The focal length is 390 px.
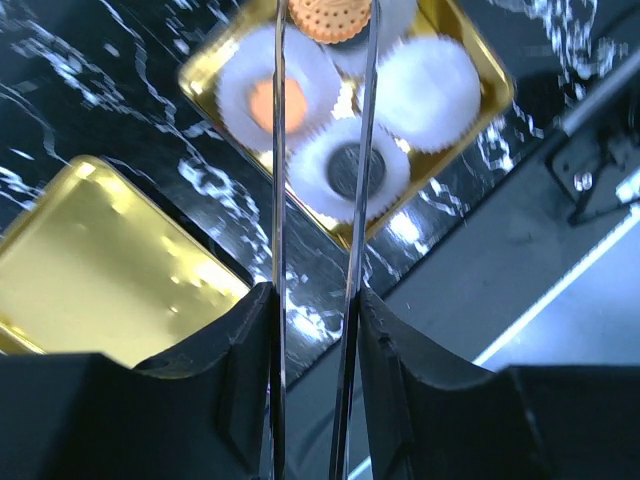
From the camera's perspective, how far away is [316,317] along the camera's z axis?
0.360m

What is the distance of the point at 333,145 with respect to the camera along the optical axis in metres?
0.303

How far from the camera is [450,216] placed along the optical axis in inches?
13.80

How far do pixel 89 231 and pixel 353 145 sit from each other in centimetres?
22.1

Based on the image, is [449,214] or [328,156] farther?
[449,214]

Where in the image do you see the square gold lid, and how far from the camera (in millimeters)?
[91,271], 318 millimeters

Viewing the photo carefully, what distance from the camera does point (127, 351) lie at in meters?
0.342

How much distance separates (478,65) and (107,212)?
309 millimetres

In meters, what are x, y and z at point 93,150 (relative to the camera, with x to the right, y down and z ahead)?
(-0.173, -0.071, 0.293)

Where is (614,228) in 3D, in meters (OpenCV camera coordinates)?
(0.284, -0.015, 0.374)

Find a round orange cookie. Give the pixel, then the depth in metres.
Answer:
(330, 15), 0.208 metres

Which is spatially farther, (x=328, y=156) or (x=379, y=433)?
(x=328, y=156)

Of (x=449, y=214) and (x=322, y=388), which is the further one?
(x=322, y=388)

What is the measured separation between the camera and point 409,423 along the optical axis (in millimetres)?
66

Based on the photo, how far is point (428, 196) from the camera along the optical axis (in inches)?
13.48

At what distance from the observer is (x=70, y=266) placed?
12.39 inches

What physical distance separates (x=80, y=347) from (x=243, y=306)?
0.970 ft

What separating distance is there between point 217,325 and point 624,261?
43.7cm

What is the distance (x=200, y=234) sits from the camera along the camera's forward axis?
32.3cm
